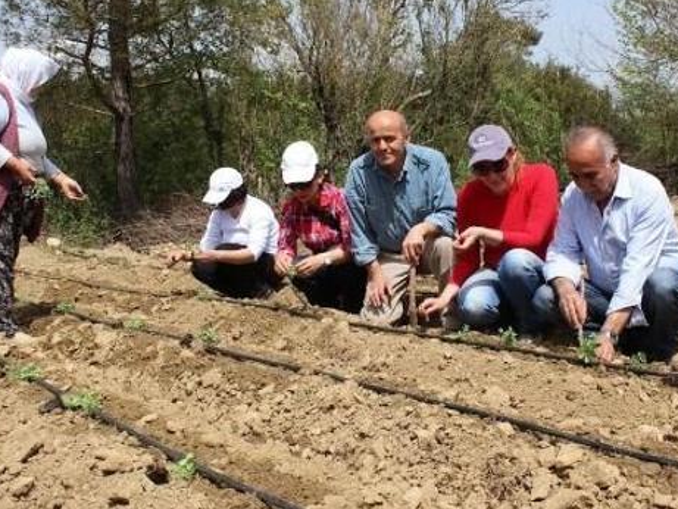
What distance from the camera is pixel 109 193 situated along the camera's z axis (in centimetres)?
1778

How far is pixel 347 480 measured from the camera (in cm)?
322

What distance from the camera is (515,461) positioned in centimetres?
311

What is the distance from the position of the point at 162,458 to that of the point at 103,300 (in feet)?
12.1

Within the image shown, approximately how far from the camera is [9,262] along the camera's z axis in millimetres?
5069

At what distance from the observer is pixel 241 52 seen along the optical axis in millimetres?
16291

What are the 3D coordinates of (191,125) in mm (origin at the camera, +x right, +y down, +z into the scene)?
(-2620, -2298, 17925)

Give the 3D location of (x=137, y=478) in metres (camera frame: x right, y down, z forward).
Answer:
(-0.62, 0.69, 3.08)

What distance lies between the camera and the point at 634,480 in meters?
2.93

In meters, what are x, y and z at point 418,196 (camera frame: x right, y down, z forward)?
(0.40, -0.29, 4.98)

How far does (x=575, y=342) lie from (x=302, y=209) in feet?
5.77

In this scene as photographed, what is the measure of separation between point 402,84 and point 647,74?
4.11 metres

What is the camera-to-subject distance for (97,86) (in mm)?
15203

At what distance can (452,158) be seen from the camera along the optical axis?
18138 millimetres

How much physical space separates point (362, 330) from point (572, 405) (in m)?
1.45

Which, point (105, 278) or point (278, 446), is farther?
point (105, 278)

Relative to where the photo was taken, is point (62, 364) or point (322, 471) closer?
point (322, 471)

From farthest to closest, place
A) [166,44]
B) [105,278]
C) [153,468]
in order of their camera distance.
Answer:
[166,44], [105,278], [153,468]

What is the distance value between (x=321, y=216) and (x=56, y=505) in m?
2.75

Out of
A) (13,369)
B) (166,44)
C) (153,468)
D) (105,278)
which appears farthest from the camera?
(166,44)

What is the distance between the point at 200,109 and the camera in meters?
17.8

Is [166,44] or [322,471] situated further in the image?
[166,44]

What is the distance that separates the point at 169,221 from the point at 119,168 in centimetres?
211
